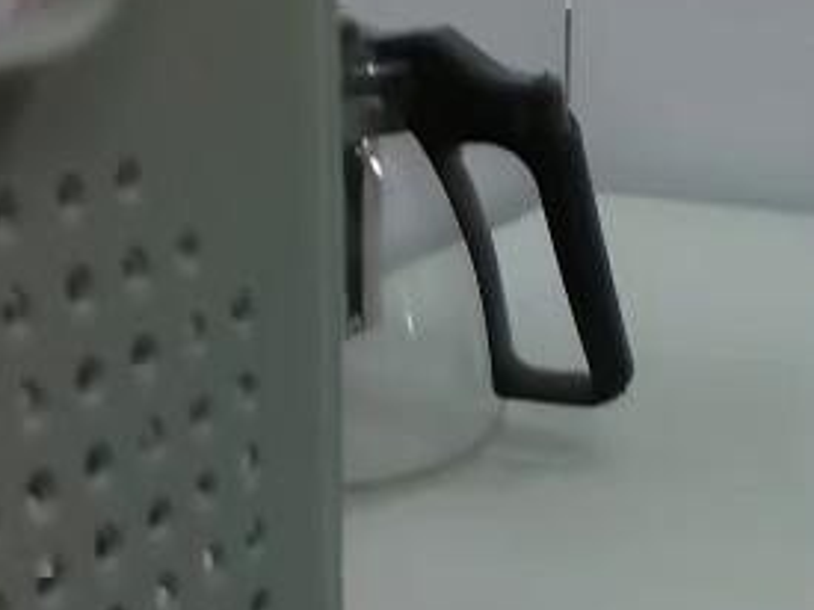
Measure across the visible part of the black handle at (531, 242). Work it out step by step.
Real size ≈ 10.8 cm
Edges: (454, 30), (590, 403)
Apparent size = sqrt((590 - 454)^2 + (403 - 30)^2) = 397 px
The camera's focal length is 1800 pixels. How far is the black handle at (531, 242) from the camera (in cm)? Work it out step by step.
Depth = focal length * real size / apparent size = 1800 * 10.8 / 397 = 49.0 cm
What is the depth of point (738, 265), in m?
0.75
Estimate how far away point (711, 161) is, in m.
0.86
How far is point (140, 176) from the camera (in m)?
0.20
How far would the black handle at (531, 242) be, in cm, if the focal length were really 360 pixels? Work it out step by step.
Depth = focal length * real size / apparent size = 360 * 10.8 / 397 = 9.8 cm
